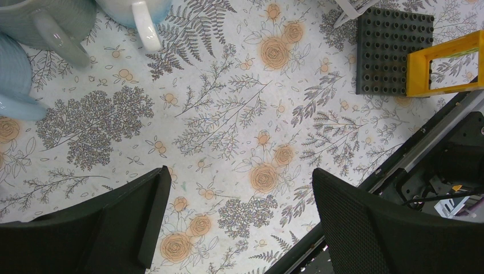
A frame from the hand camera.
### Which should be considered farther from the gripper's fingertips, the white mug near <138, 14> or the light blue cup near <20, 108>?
the light blue cup

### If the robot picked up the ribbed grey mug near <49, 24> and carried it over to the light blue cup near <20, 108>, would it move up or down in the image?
down

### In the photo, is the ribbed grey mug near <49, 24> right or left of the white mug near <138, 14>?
left

